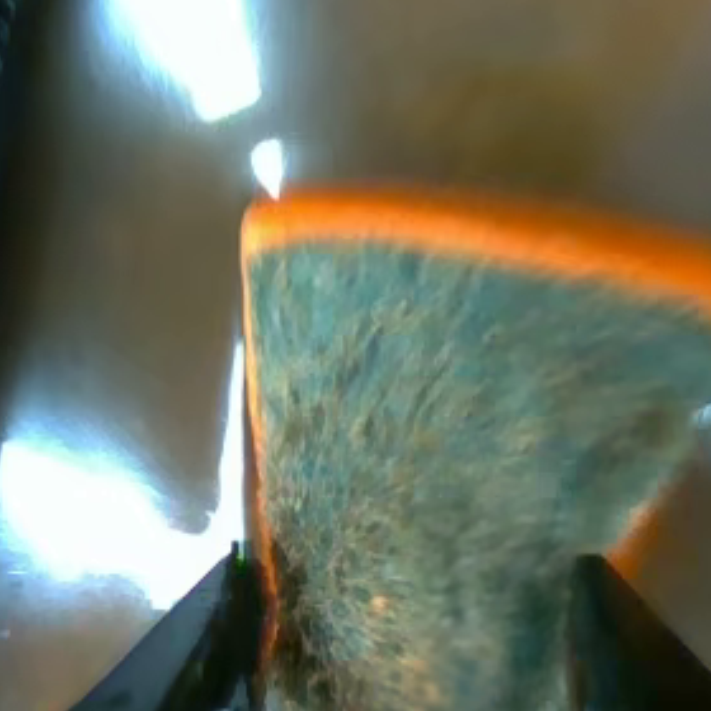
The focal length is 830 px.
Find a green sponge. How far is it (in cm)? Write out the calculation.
Pixel: (496, 346)
Edge pixels: (257, 474), (676, 474)
Apparent size = 676 - 257 = 419 px
Physical size ≈ 4.7 cm
Depth = focal length · physical size / apparent size = 830 · 4.7 / 419 = 9.3 cm
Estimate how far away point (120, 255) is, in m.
0.109
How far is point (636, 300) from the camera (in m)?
0.087
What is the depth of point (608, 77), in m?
0.100
